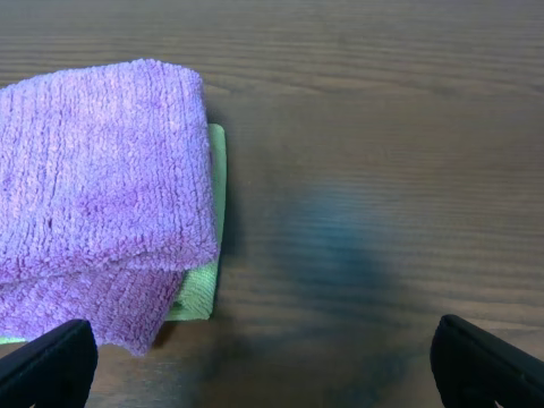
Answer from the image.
For the fingertips to be even with the green cloth @ 192,307, the arm must advance 7.4 cm.
Along the gripper's pointing direction, the purple cloth @ 53,230 lies ahead of the fingertips by 6.2 cm.
